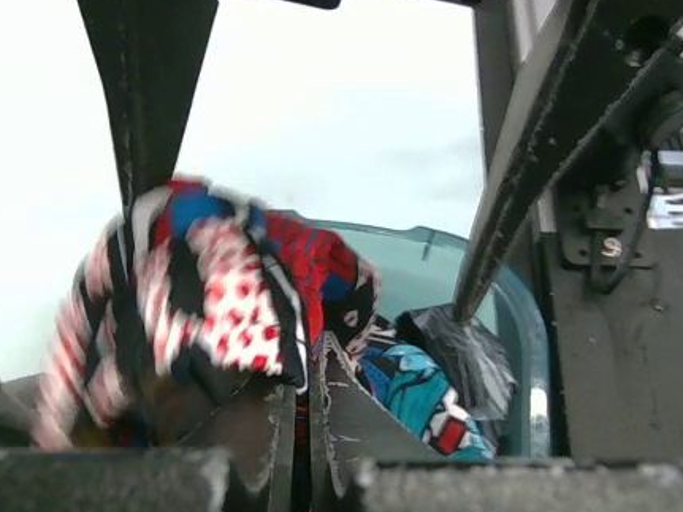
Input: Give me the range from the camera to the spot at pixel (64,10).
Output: Around 64.1 centimetres.
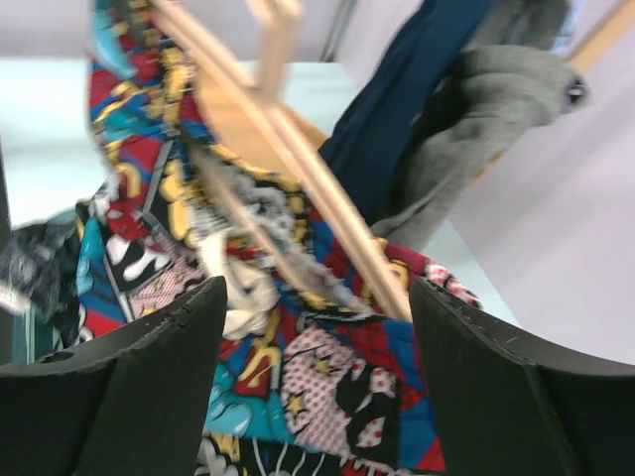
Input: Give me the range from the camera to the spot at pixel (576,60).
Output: Around 32.7 centimetres.
